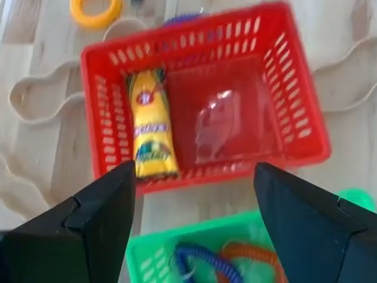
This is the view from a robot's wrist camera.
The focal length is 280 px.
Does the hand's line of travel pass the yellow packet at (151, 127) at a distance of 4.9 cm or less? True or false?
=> True
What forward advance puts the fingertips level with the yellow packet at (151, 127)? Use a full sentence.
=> Measured along the approach axis, the fingertips are short of the yellow packet at (151, 127) by 9.9 cm.
